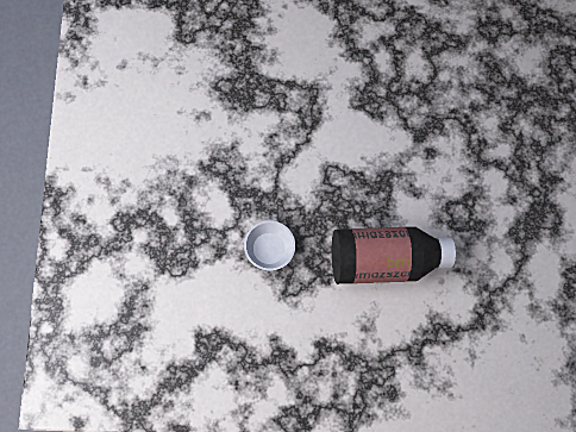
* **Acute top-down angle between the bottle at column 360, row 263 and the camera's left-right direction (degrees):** 3
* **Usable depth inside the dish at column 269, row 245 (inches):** 0.5
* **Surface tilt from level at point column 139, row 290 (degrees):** 0
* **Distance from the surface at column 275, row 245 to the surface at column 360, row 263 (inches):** 3.7
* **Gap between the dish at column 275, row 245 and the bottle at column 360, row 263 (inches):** 1.5
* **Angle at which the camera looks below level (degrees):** 73
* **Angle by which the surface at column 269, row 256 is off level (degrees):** 1
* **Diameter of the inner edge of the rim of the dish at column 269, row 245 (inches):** 1.9
